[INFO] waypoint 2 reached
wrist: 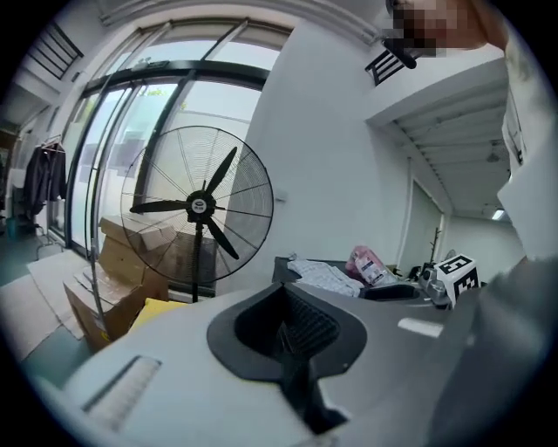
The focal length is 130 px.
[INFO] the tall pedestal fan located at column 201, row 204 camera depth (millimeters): 503
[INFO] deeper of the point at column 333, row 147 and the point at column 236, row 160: point at column 333, row 147
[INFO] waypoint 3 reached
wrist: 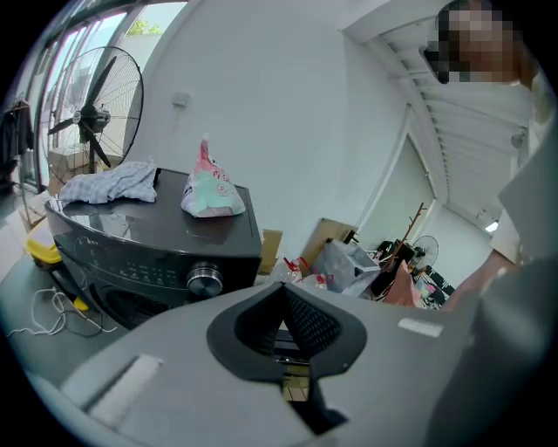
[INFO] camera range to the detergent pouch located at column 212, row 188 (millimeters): 255
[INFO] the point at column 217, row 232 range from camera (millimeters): 251
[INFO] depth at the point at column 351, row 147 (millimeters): 948
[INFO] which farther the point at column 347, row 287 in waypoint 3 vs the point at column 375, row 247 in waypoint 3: point at column 375, row 247 in waypoint 3
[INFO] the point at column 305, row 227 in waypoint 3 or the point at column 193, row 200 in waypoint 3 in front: point at column 193, row 200 in waypoint 3
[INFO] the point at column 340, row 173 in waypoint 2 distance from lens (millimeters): 1081
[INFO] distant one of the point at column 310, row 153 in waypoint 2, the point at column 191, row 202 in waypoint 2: point at column 310, row 153 in waypoint 2
